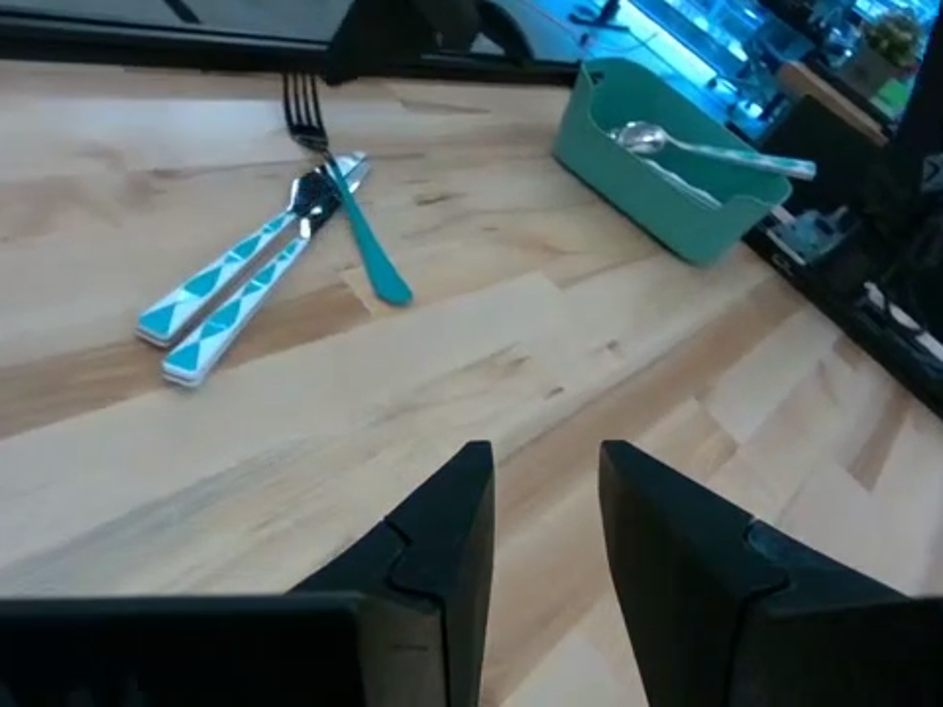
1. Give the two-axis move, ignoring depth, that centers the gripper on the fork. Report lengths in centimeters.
14.1 centimeters left, 6.9 centimeters up
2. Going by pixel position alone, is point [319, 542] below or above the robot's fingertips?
below
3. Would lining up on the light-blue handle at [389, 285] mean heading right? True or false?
false
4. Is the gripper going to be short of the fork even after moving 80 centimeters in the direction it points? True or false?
false
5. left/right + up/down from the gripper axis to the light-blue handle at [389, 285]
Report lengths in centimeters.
6.7 centimeters left, 2.8 centimeters down
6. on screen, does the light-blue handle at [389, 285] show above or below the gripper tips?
above
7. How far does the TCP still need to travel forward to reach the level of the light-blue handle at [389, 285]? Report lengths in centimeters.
25.3 centimeters
